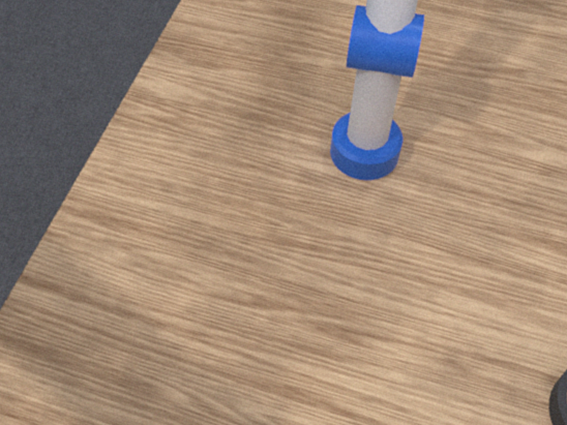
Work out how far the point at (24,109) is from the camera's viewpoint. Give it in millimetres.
1748

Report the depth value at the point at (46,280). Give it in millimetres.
731

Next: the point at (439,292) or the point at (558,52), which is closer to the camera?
point at (439,292)

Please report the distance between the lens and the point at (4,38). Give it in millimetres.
1873

